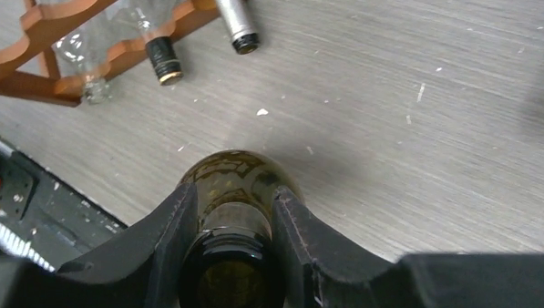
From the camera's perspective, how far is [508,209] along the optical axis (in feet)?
1.117

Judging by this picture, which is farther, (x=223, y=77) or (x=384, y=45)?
(x=223, y=77)

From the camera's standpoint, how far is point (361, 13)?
0.383 meters

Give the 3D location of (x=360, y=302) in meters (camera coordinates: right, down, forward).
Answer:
(0.011, 0.018, 0.050)

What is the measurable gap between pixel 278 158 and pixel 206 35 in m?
0.165

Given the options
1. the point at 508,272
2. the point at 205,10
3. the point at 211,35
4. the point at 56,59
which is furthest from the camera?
the point at 56,59

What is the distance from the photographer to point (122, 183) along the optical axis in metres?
0.475

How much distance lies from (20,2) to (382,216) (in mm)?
580

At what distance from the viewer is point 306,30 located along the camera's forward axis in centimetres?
40.1

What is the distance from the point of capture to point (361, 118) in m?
0.382

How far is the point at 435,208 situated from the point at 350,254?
1.002 ft

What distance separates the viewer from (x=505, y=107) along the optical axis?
0.342 metres

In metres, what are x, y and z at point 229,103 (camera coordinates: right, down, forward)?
(-0.047, -0.056, 0.428)

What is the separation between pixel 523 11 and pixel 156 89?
371mm

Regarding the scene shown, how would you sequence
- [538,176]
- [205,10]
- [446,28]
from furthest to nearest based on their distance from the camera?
[205,10] > [446,28] > [538,176]

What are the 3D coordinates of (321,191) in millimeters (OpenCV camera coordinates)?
(47, 37, 392)

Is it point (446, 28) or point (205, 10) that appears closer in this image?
point (446, 28)

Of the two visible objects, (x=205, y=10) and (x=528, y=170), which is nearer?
(x=528, y=170)

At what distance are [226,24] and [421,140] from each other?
0.216 meters

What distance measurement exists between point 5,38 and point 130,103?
0.266 metres

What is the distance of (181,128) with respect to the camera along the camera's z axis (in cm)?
44.8

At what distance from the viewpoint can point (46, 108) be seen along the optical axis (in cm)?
52.3

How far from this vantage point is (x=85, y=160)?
0.497m
